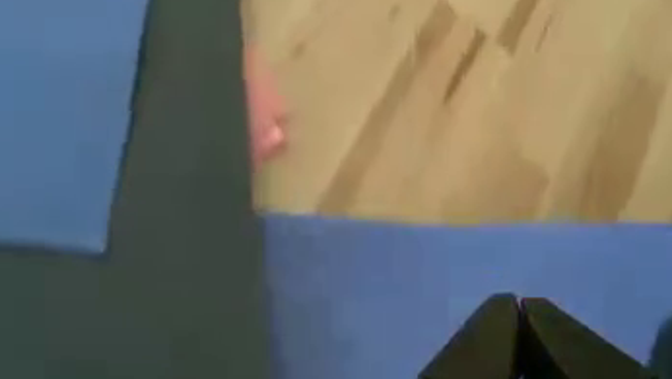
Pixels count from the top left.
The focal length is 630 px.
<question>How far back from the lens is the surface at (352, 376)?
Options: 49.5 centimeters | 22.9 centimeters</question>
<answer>22.9 centimeters</answer>
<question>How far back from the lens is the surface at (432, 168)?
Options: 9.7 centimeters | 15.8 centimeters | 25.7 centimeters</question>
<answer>25.7 centimeters</answer>
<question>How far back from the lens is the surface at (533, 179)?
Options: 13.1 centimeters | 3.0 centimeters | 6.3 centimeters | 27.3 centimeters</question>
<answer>27.3 centimeters</answer>
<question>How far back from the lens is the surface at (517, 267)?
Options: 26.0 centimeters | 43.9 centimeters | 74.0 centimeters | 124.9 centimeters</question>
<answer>26.0 centimeters</answer>
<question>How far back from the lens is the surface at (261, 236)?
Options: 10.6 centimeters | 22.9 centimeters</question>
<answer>22.9 centimeters</answer>
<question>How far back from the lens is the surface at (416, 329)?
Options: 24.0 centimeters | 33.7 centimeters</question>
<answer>24.0 centimeters</answer>
